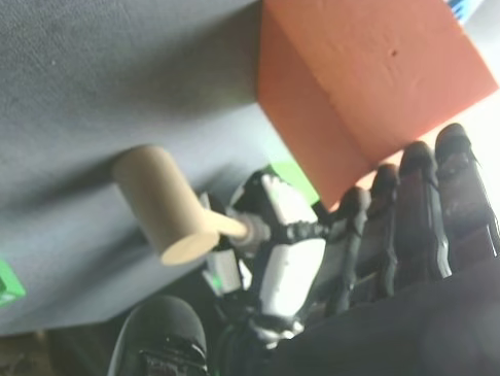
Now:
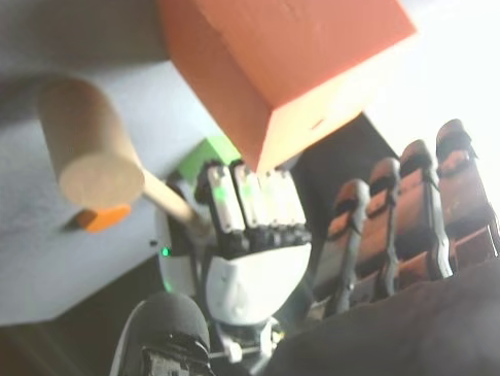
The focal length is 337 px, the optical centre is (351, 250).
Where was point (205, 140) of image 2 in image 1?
[269, 165]
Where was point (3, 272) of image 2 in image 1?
[80, 282]
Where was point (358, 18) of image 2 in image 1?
[448, 75]
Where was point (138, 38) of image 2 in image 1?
[237, 86]
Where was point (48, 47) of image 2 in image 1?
[166, 97]
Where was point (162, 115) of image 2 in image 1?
[239, 147]
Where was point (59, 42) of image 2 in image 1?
[175, 93]
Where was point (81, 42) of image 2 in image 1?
[192, 92]
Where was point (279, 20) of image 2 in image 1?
[379, 80]
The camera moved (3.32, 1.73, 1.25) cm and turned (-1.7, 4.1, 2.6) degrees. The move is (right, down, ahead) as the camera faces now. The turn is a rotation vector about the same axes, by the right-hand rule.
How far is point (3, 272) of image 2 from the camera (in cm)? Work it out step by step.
In image 1: (80, 282)
Lens distortion: too large to triangulate
Depth by eye ~ 35.1 cm
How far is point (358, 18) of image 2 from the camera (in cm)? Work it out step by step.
In image 1: (448, 75)
Lens distortion: small
Without the rotation = (448, 75) rotated by (1.7, -4.1, -2.6) degrees = (416, 62)
Disparity in x = 416 - 358 = 58 px
Pixels from centre = 416 - 351 = 65 px
Depth = (focal length * move right - pixels from centre * move ahead) / disparity = (337 * 3.32 - 65 * 1.25) / 58 = (1118.84 - 81.25) / 58 = 1037.59 / 58 = 17.9 cm
